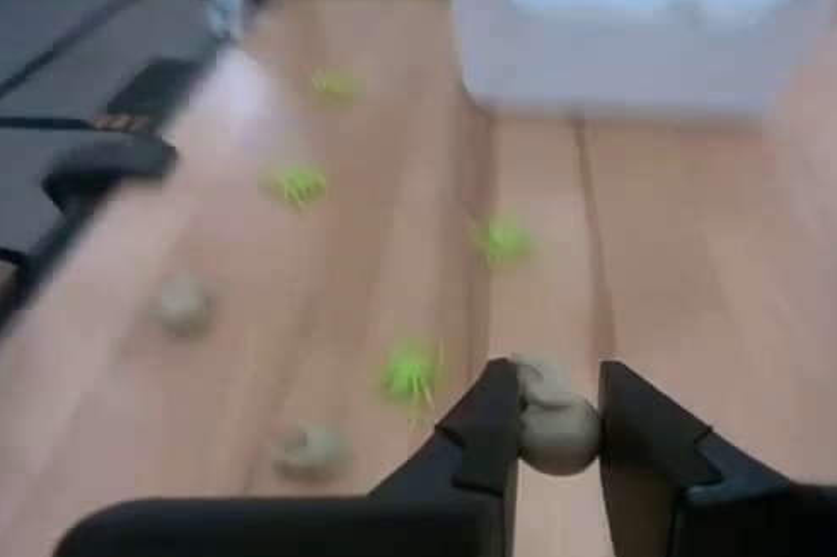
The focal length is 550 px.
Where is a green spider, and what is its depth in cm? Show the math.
Location: (302, 186)
Opposite edges: (282, 196), (321, 172)
Span in pixels = sqrt((321 - 282)^2 + (196 - 172)^2) = 46 px
True span ≈ 2.2 cm
Depth = focal length * true span / span in pixels = 550 * 2.2 / 46 = 26.3 cm
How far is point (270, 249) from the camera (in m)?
0.241
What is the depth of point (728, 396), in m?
0.192
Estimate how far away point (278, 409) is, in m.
0.188
